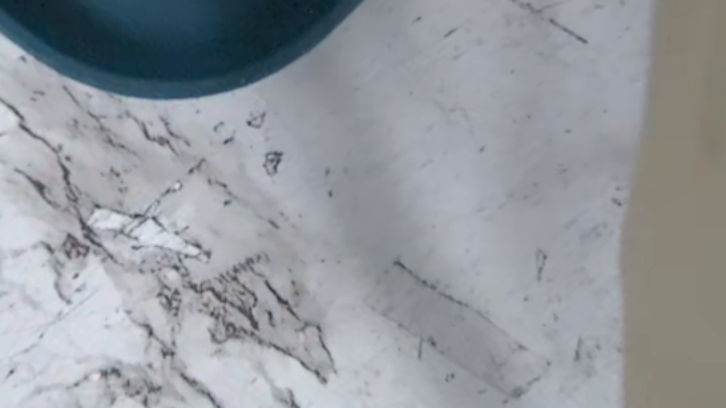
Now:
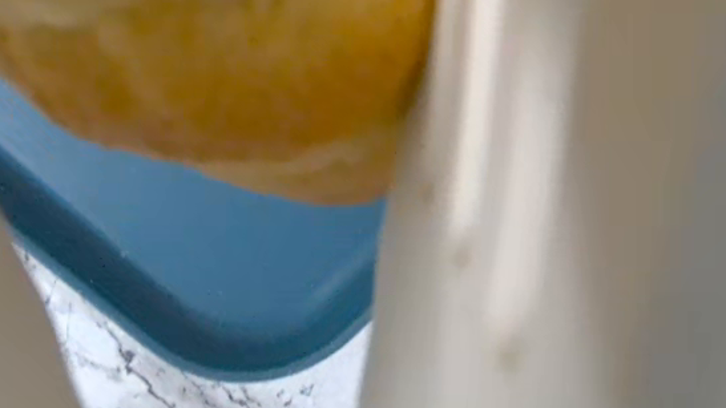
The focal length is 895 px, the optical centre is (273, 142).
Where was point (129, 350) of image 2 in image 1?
out of view
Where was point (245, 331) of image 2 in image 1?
[169, 25]
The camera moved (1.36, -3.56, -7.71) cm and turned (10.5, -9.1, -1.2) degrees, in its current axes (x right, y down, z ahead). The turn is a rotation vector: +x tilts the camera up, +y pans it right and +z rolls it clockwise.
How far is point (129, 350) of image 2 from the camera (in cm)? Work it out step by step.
Match in image 1: out of view, so can't triangulate
Depth ≈ 22.8 cm
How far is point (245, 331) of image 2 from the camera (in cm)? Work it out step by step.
Match in image 1: (169, 25)
Lens distortion: small, but non-square pixels can throw off triangulation
Depth ≈ 22.5 cm
